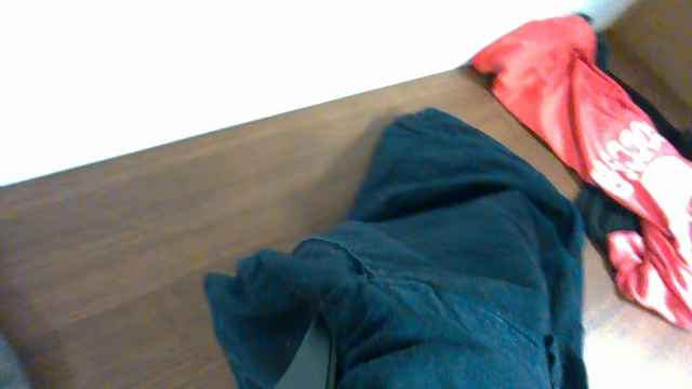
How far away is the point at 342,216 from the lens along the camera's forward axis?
1.306ft

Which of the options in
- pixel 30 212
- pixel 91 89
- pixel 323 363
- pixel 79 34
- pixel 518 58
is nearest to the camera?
pixel 323 363

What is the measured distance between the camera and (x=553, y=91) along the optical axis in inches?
21.96

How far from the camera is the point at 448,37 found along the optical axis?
0.493 meters

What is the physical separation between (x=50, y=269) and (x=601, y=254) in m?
0.627

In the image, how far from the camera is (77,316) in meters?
0.292

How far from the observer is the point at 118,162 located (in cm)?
36.0

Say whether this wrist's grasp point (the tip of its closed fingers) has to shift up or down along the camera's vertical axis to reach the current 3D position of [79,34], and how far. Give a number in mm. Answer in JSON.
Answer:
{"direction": "up", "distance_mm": 149}

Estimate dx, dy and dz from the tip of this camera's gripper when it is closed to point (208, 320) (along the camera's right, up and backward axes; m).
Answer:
(-0.124, -0.079, -0.220)

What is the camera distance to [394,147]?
1.465 ft

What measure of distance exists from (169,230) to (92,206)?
0.075 metres

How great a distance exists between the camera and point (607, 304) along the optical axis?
1.426ft

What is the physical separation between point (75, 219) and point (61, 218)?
0.037ft

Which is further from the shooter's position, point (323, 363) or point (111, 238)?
point (111, 238)

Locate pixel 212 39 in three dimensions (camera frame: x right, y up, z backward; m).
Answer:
(-0.118, 0.136, -0.305)

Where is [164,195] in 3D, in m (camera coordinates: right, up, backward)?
(-0.187, 0.000, -0.358)

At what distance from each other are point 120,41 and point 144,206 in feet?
0.509

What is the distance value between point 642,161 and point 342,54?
0.485 meters

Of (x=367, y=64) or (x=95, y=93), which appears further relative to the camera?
(x=367, y=64)

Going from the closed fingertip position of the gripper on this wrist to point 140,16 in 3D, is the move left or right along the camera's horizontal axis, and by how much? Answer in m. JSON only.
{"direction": "left", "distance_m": 0.153}

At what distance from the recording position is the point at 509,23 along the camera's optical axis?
0.547 metres

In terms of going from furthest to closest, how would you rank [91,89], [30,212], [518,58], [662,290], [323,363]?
[518,58], [662,290], [30,212], [91,89], [323,363]

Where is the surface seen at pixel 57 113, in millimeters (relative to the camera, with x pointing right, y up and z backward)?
(-242, 68, -291)

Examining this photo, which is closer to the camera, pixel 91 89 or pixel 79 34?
pixel 79 34

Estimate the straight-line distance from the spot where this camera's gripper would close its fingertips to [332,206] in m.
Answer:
0.307

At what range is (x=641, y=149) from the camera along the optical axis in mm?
541

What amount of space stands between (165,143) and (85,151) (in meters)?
0.073
